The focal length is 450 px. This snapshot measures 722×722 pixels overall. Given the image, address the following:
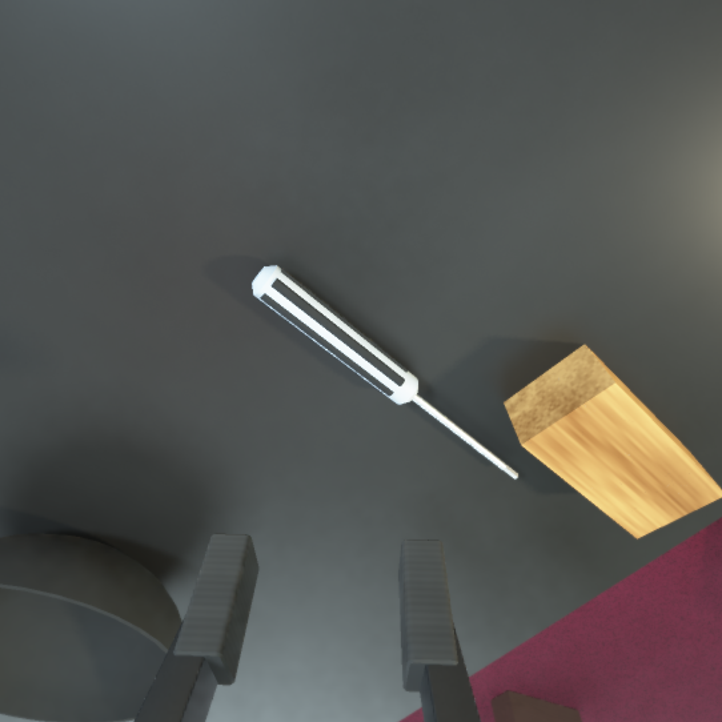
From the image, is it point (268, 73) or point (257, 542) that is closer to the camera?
point (268, 73)

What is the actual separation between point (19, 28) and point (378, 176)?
11.2 cm

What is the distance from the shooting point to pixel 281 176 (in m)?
0.150

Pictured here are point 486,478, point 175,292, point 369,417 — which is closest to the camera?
point 175,292

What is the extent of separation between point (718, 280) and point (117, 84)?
0.720 ft

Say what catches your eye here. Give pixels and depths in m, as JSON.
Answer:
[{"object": "screwdriver", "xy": [348, 345], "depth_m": 0.170}, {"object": "block", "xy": [609, 445], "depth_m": 0.179}]

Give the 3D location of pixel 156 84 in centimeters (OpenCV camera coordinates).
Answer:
(-6.2, -8.4, 13.6)

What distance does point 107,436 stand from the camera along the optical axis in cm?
21.6

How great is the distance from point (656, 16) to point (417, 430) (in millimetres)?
167

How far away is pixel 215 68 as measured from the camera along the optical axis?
0.133 m

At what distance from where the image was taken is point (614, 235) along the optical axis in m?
0.160

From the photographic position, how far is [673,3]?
124mm

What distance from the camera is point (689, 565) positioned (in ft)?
5.336

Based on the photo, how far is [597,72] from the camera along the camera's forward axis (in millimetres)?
133

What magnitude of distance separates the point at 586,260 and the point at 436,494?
13.7 centimetres

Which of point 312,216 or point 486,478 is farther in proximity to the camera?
point 486,478

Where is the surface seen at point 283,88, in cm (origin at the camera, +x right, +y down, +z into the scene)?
(-2.4, -8.3, 13.6)

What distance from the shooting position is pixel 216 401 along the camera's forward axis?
20.3 centimetres
